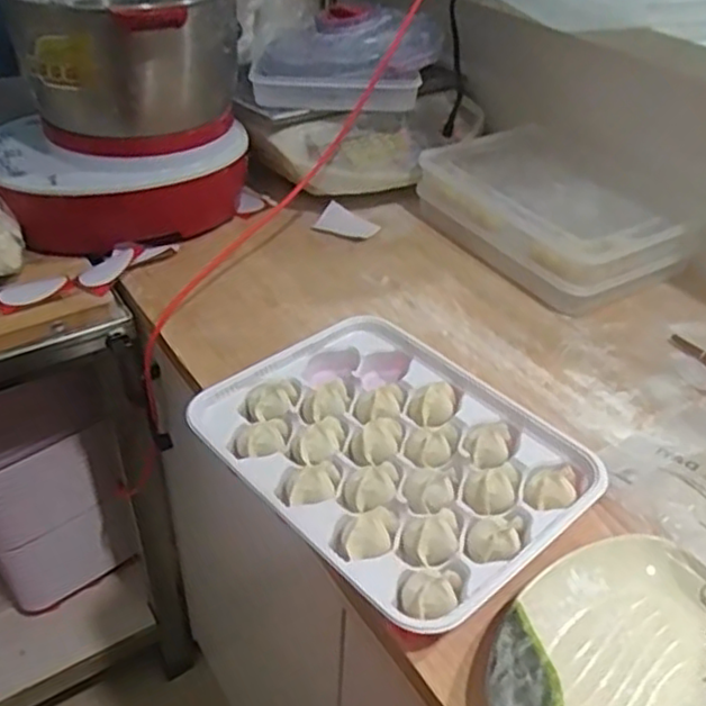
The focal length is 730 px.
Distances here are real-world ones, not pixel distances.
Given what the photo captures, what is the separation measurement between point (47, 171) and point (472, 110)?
0.585 m

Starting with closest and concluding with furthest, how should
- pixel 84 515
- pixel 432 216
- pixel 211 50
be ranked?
pixel 211 50, pixel 432 216, pixel 84 515

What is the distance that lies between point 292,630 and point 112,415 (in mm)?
560

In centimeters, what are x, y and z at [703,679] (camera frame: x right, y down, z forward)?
(21.8, 20.3, 45.1)

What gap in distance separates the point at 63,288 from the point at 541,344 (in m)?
0.503

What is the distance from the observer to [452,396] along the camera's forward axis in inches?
25.04

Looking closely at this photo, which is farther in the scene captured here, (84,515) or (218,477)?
(218,477)

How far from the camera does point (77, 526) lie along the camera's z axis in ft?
3.465

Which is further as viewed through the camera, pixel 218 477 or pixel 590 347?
pixel 218 477

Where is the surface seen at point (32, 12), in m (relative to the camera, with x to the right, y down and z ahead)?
(-0.310, -0.329, 0.703)

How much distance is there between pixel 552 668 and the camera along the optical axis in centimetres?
45.3

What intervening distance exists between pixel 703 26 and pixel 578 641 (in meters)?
0.566

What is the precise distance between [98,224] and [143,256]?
0.195ft

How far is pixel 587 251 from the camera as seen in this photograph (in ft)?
2.497

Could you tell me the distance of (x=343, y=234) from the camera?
0.899m

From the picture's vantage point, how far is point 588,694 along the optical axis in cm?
44.3

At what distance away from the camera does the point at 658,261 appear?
786mm

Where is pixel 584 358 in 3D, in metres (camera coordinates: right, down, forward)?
(0.228, 0.005, 0.716)

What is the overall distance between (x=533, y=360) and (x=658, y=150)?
0.326 metres

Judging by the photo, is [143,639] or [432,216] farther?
[143,639]

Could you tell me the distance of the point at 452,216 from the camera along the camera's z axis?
2.959ft

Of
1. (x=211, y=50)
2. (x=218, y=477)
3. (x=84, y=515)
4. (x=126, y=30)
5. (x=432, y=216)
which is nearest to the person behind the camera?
(x=126, y=30)

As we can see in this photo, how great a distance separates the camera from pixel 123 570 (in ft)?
3.924
